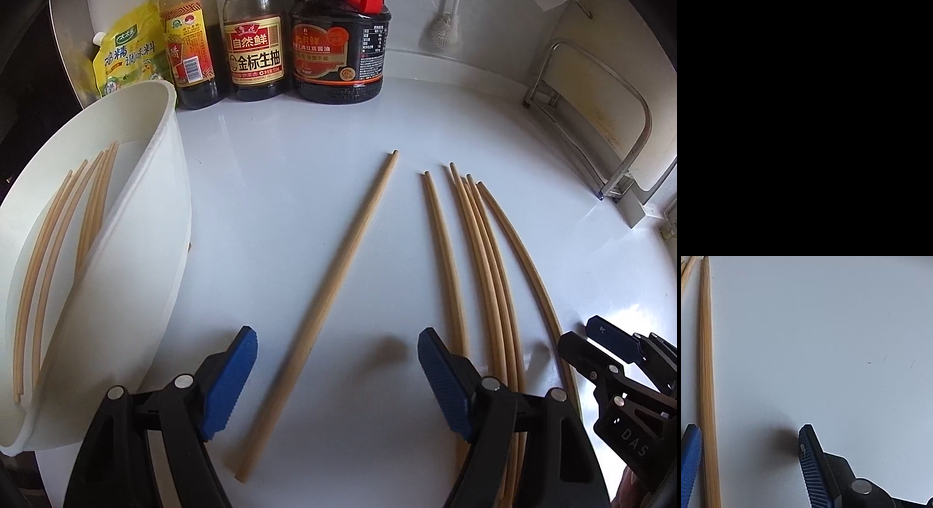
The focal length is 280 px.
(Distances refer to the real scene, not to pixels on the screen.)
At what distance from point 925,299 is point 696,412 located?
167 mm

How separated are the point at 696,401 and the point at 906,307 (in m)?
0.144

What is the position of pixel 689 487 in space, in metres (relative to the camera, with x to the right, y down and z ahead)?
(-0.042, 0.041, 0.092)

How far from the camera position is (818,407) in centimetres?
13.8

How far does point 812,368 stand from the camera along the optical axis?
5.79 inches

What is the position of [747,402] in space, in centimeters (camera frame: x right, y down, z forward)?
(-3.0, 1.0, 13.6)

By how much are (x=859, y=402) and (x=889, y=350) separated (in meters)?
0.039

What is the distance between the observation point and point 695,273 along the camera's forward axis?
6.87 inches

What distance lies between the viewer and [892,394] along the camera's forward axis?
0.473 feet

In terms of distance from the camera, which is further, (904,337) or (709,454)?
(904,337)

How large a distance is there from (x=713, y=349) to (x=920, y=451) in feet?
0.412

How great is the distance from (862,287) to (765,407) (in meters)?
0.105

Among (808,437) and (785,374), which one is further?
(785,374)

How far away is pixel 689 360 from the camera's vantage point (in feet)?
0.470

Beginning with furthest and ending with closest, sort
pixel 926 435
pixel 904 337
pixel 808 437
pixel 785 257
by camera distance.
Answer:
pixel 785 257 → pixel 904 337 → pixel 926 435 → pixel 808 437

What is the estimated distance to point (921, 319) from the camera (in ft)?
0.555

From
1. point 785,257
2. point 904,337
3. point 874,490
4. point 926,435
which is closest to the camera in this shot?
point 874,490

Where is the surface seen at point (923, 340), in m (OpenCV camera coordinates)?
(0.075, -0.025, 0.162)

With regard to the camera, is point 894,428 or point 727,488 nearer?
point 727,488

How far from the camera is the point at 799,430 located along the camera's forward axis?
5.20 inches

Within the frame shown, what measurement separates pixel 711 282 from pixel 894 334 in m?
0.125

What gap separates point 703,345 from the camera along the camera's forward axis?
0.146 m

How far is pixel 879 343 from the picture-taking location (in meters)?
0.158
